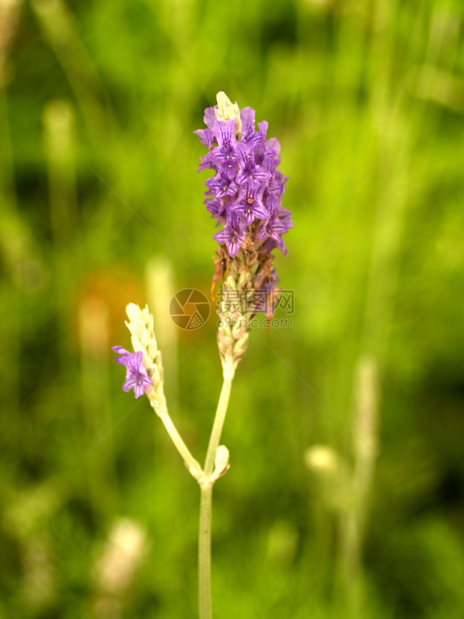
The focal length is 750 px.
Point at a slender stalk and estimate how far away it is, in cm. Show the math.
Location: (218, 422)
Endpoints: (206, 476), (231, 366)
Span in pixels = √((231 - 206)² + (476 - 366)²) = 113 px
Real span ≈ 2.1 cm
Depth = focal length × real span / span in pixels = 750 × 2.1 / 113 = 13.9 cm
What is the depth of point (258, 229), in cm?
14.5
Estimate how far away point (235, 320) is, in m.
0.145
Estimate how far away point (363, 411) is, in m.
0.196
